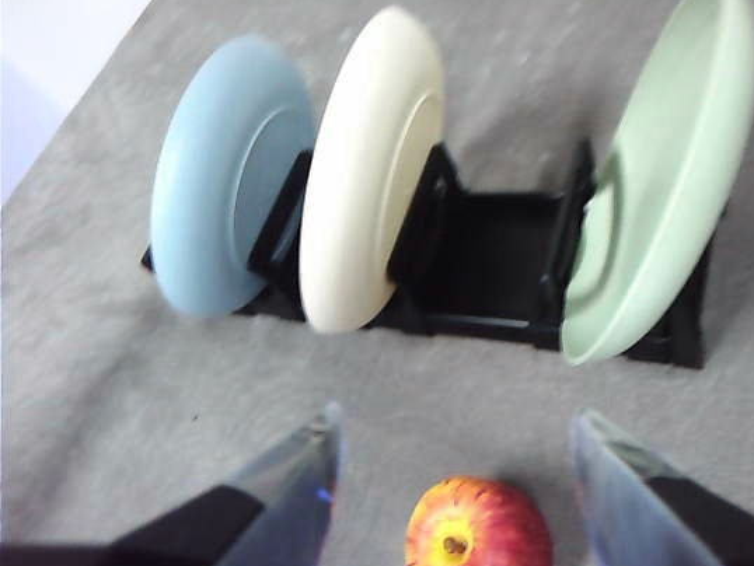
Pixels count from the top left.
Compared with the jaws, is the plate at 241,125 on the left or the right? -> My answer: left.
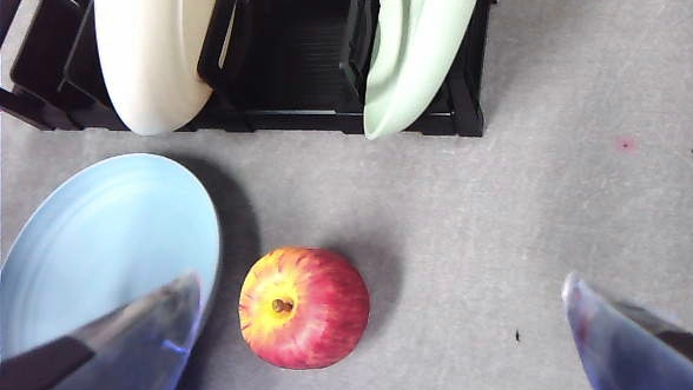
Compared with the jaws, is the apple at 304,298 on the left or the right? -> My answer: left.
